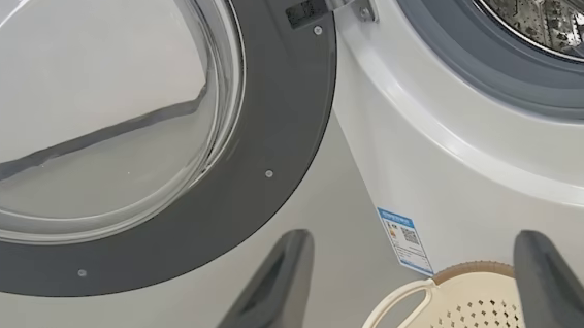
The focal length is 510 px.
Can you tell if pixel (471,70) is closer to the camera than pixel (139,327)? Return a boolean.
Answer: true
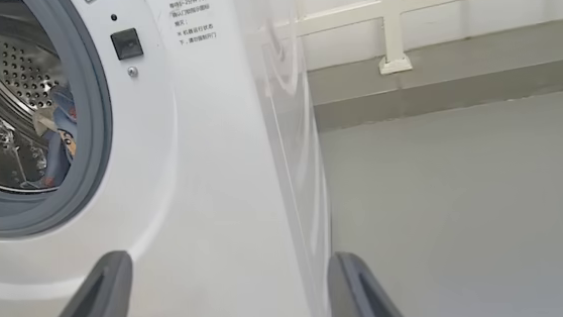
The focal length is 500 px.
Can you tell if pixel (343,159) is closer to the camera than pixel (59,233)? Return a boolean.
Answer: false
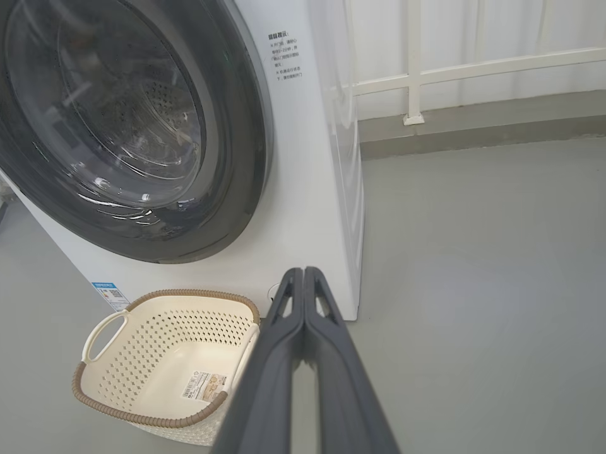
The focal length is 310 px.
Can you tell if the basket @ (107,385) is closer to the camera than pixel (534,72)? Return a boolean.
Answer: true
